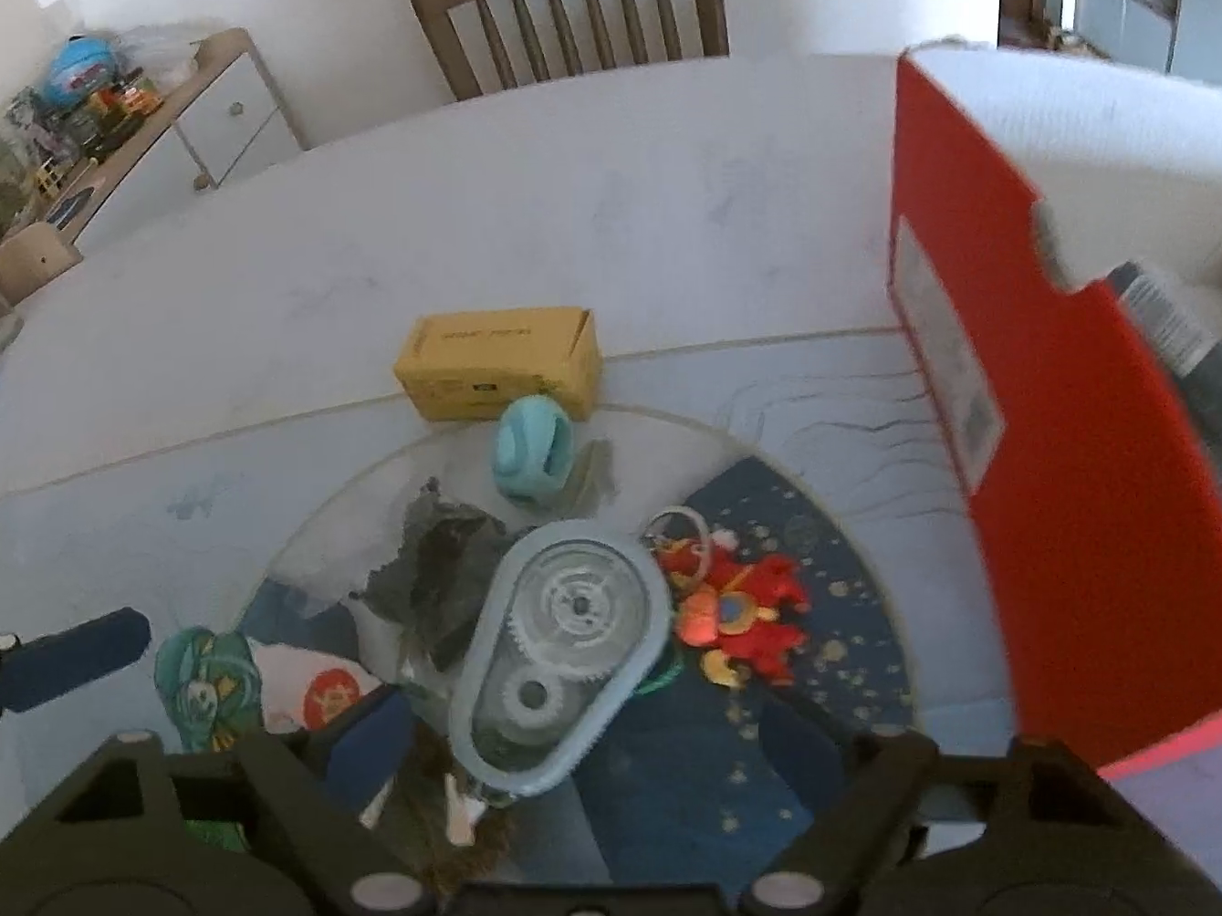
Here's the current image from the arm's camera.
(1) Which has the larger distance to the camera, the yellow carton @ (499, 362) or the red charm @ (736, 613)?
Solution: That's the yellow carton.
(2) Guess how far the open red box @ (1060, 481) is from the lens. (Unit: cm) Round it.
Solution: I'd say 13 centimeters.
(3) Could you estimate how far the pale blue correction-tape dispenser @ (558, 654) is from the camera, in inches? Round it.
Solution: 7 inches or so.
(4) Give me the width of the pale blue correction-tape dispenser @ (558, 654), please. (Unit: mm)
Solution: I'd say 46 millimeters.
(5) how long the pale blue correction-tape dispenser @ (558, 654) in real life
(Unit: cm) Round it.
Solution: 8 centimeters.
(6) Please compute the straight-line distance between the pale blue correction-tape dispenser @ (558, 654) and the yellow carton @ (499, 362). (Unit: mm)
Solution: About 110 millimeters apart.
